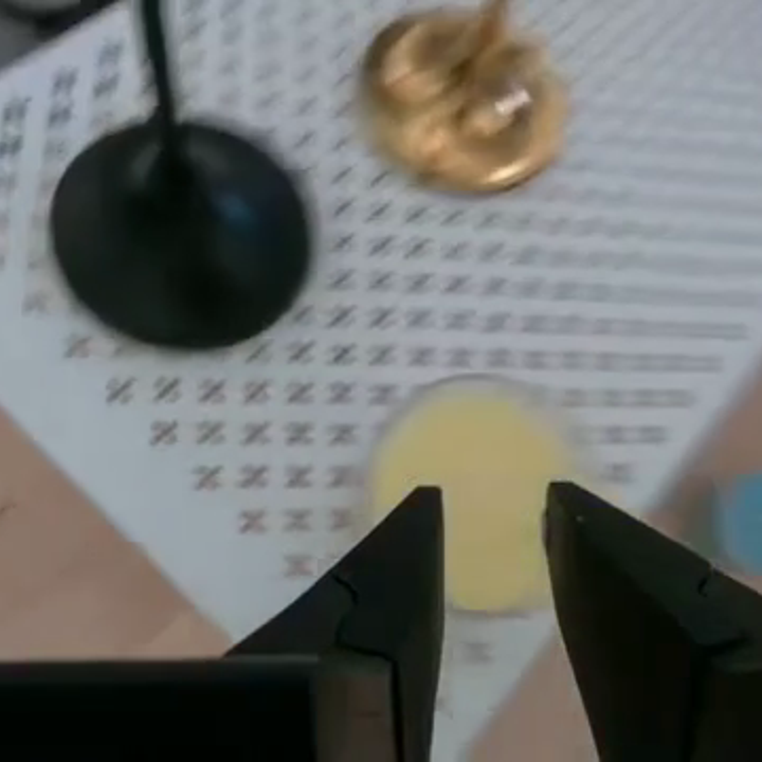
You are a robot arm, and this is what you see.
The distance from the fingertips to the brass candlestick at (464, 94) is 0.142 metres.
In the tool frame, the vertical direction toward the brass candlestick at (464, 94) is up.
